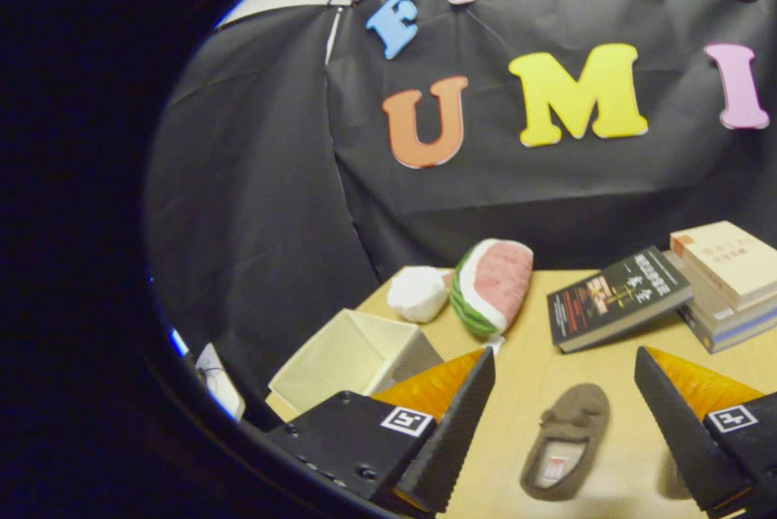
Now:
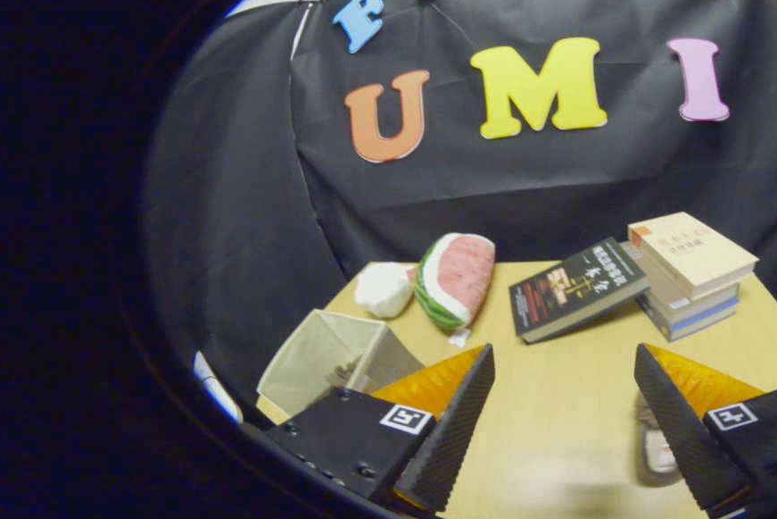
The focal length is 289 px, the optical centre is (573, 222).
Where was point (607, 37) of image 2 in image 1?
[644, 44]
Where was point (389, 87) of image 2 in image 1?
[427, 93]
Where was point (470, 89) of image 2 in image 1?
[509, 96]
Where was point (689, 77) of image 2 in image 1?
[727, 83]
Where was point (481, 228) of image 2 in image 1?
[520, 235]
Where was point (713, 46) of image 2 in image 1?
[749, 52]
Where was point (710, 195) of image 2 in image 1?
[752, 203]
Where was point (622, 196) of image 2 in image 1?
[664, 204]
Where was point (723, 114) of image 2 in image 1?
[764, 122]
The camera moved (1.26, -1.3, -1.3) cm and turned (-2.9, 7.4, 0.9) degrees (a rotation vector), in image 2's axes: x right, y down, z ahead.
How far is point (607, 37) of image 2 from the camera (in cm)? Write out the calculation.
Same point in image 1: (644, 44)
Lens distortion: too large to triangulate
Depth ~ 64.2 cm
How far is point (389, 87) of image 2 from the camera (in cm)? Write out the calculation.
Same point in image 1: (427, 93)
Lens distortion: too large to triangulate
Depth ~ 67.9 cm
